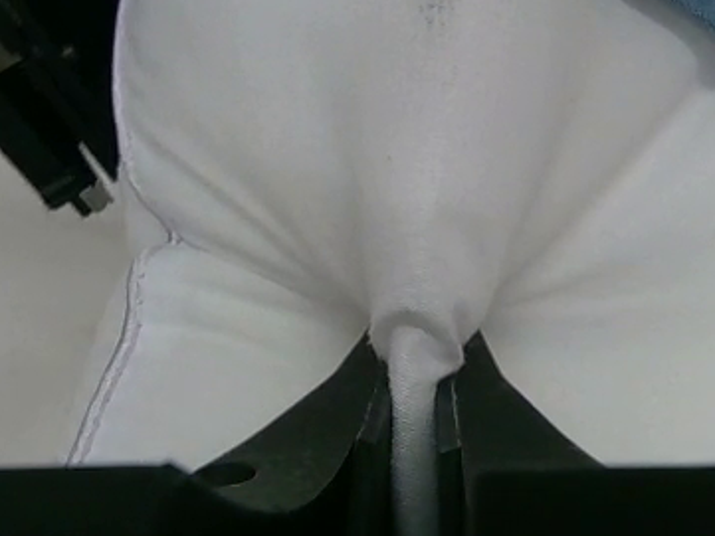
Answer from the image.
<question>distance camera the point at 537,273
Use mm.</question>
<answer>158 millimeters</answer>
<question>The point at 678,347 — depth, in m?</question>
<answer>0.157 meters</answer>
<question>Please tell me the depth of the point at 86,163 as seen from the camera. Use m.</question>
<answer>0.239 meters</answer>
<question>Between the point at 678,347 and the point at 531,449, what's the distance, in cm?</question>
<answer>9.2 centimeters</answer>
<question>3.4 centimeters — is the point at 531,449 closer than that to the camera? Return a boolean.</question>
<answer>false</answer>
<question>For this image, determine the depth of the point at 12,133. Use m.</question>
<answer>0.222 meters</answer>
